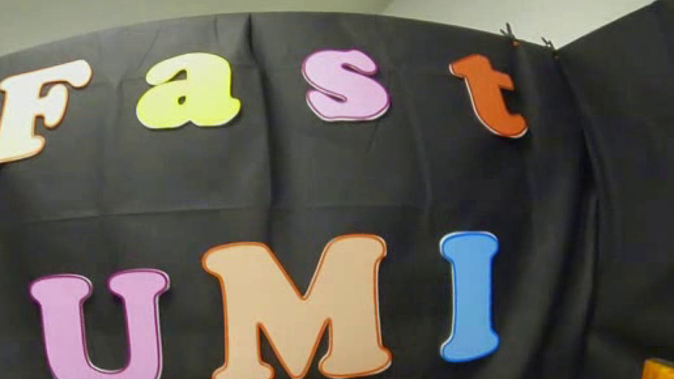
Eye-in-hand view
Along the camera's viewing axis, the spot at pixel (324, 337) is 73cm out.
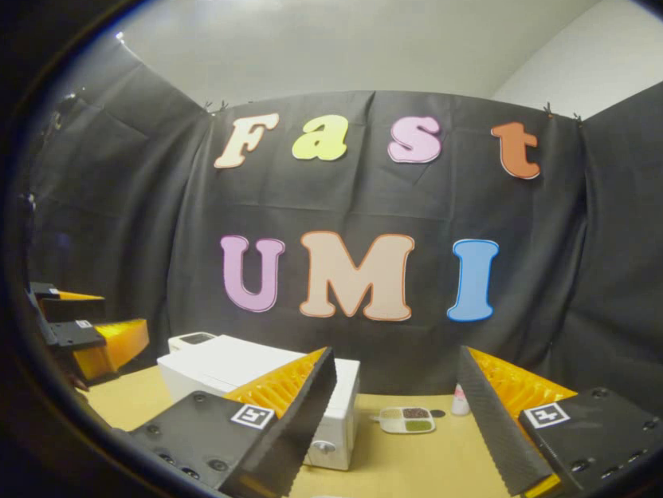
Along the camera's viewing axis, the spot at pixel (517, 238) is 67cm out.
